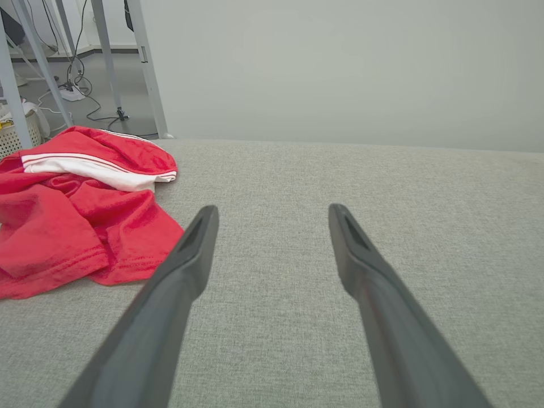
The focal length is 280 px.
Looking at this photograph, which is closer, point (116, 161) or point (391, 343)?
point (391, 343)

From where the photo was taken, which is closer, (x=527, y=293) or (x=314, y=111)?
(x=527, y=293)

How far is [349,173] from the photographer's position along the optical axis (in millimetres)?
343

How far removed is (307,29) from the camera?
1.645ft

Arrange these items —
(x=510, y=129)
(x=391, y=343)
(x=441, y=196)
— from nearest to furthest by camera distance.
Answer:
(x=391, y=343), (x=441, y=196), (x=510, y=129)

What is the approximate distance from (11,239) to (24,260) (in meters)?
0.031

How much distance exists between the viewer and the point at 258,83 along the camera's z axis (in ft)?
1.876

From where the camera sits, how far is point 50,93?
1489 millimetres

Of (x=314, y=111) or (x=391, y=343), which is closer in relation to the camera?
(x=391, y=343)

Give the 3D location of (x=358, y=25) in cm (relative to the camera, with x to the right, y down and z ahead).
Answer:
(15.7, -32.4, 48.9)

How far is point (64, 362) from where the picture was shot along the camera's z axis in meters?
0.173

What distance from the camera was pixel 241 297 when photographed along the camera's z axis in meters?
0.210

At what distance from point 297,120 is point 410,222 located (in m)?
0.406

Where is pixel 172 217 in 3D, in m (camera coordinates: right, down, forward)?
(-0.099, 0.014, 0.273)

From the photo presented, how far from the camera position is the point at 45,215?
20.8cm

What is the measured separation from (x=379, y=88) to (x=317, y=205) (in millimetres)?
392

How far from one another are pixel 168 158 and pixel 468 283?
1.080 ft

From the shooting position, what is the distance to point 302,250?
243mm

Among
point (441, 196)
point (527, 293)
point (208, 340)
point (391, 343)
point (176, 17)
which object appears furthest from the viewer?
point (176, 17)

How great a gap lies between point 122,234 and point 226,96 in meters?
0.458

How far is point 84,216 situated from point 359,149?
346 millimetres

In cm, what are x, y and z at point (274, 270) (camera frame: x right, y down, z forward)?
(0.2, 5.4, 22.8)

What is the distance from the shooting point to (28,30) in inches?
34.11
